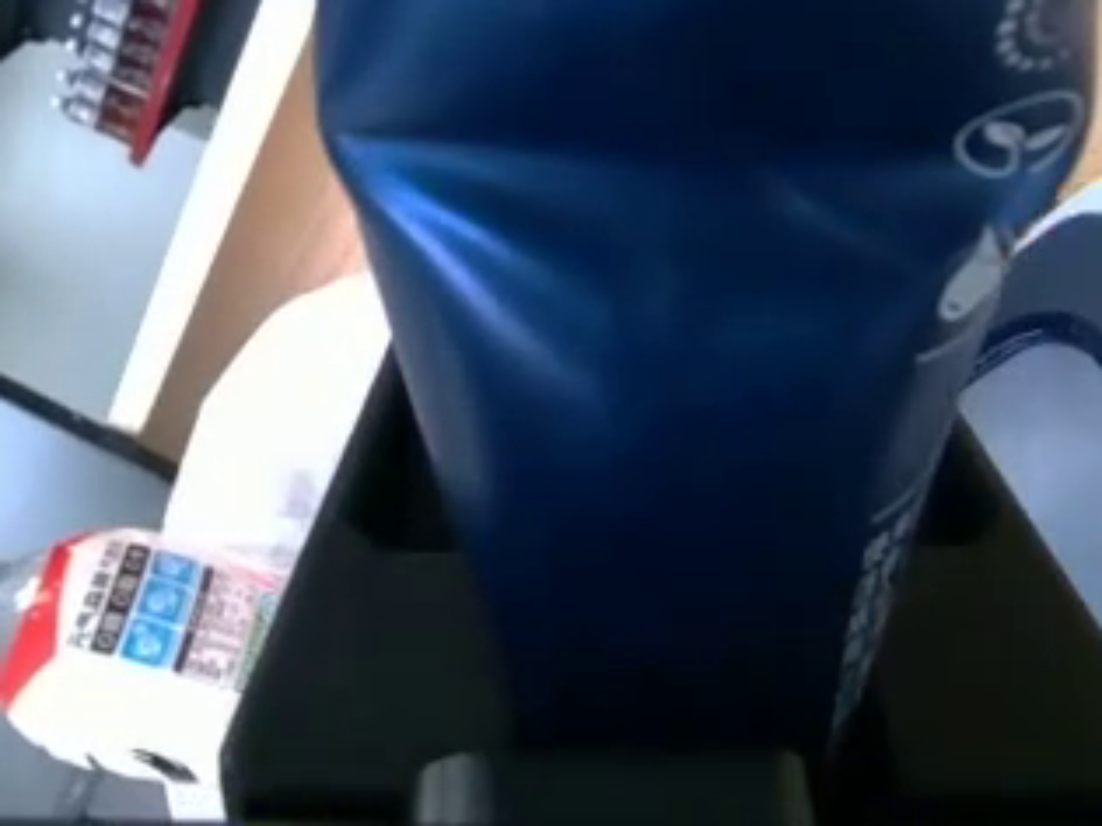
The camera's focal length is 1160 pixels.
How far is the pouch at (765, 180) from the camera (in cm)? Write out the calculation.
Real size ≈ 3.3 cm
Edges: (344, 180), (1061, 180)
Size in the image = 1061 - 344 = 717 px
Distance = focal length * real size / size in the image = 1160 * 3.3 / 717 = 5.3 cm
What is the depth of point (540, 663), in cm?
6.4
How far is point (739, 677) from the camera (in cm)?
6.4
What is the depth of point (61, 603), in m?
0.333
